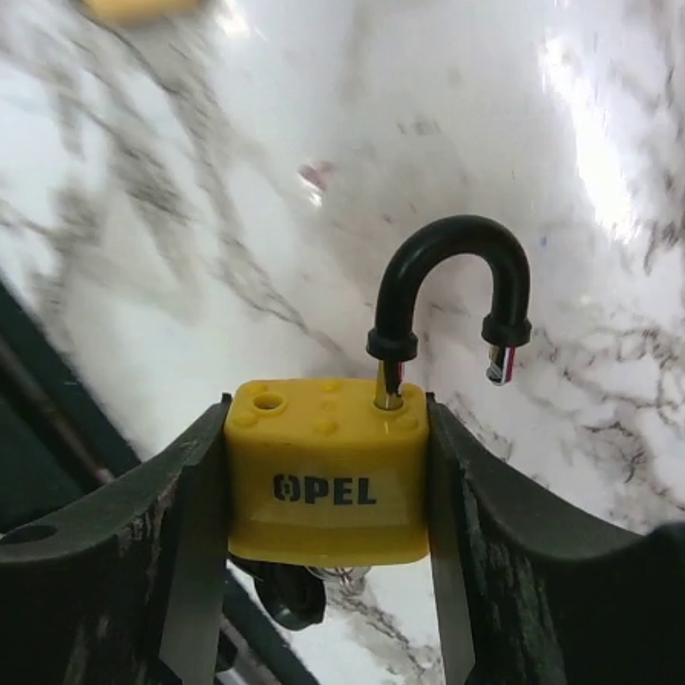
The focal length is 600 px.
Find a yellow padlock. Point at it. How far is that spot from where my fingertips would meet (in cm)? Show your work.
Where the fingertips would meet: at (331, 418), depth ~ 14.9 cm
Yellow padlock: at (327, 466), depth ~ 12.2 cm
Ahead = object depth - fingertip depth = 12.2 - 14.9 = -2.7 cm
Right of the fingertips ~ 0.0 cm
Down from the fingertips ~ 0.6 cm
Straight-line distance = sqrt(ahead**2 + right**2 + down**2) = sqrt((-2.7)**2 + 0.0**2 + 0.6**2) = 2.8 cm
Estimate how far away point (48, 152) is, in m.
0.171
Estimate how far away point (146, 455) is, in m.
0.219
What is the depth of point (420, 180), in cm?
16.1
